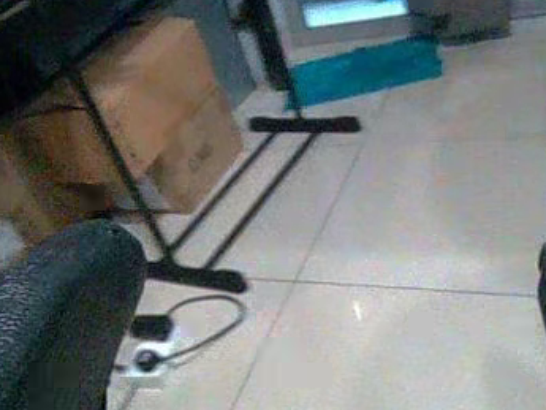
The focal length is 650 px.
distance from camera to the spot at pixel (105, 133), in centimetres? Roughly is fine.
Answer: 122 cm.
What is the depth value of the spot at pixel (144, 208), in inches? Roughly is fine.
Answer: 52 in.
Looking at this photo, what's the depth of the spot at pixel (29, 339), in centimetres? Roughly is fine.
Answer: 7 cm.
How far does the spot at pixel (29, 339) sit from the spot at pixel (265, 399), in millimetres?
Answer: 1096 mm.
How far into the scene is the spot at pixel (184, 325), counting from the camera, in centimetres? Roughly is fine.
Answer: 131 cm.
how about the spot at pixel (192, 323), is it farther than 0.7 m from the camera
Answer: Yes.
